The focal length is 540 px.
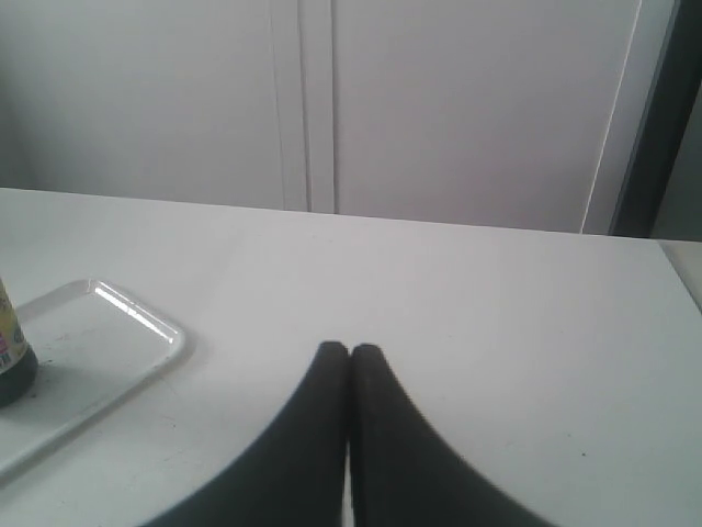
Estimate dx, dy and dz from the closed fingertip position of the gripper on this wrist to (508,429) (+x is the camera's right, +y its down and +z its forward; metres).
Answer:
(0.129, 0.121, 0.323)

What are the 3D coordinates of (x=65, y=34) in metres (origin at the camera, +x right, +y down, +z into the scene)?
(-0.497, -0.361, 0.953)

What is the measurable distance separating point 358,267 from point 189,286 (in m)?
0.196

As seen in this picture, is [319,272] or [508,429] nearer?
[508,429]

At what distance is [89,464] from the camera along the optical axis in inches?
16.56

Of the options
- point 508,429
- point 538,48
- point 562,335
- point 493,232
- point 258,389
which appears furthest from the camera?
point 538,48

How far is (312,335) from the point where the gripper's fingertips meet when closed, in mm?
430

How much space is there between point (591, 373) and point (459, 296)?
0.152 meters

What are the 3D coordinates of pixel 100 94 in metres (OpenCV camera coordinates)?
(-0.457, -0.269, 0.999)

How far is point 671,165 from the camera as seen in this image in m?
0.882

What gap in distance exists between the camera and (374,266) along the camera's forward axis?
64.8 cm

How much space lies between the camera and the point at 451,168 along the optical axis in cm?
93.8

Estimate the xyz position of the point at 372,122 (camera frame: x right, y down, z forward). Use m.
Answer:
(0.038, -0.203, 0.921)

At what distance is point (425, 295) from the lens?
597mm

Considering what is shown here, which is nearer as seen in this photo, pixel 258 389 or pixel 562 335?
pixel 258 389

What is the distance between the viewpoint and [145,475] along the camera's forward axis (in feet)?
1.351

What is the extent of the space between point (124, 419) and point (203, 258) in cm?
24.6

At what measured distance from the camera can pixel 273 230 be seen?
2.378 feet

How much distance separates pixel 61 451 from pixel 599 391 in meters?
0.450

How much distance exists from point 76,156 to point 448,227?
2.569 feet

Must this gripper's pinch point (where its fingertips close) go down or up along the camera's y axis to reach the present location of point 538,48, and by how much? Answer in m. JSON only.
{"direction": "up", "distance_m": 0.323}

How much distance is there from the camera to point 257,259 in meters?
0.663

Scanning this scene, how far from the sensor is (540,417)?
45.4 centimetres

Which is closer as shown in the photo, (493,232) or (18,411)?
(18,411)

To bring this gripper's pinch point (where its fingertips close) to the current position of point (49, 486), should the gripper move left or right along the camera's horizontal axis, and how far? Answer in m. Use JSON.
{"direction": "left", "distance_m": 0.222}

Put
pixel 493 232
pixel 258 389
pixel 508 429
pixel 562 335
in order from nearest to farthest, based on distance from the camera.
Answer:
1. pixel 508 429
2. pixel 258 389
3. pixel 562 335
4. pixel 493 232

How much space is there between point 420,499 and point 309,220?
68.8 centimetres
